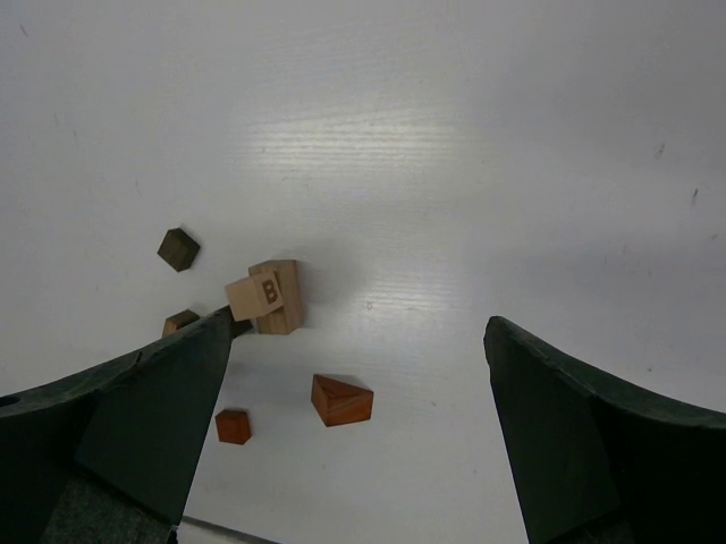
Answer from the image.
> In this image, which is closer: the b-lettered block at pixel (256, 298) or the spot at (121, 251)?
the b-lettered block at pixel (256, 298)
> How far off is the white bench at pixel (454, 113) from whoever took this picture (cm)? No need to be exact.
around 32 cm
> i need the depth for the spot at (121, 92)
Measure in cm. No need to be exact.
around 41 cm
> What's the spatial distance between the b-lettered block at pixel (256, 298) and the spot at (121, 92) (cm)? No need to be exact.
around 25 cm
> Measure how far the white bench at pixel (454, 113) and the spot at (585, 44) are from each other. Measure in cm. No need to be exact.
around 9 cm
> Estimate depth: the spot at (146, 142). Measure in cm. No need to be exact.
around 42 cm
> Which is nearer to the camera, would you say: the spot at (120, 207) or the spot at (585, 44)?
the spot at (585, 44)
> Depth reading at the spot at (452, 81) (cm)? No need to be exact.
around 32 cm
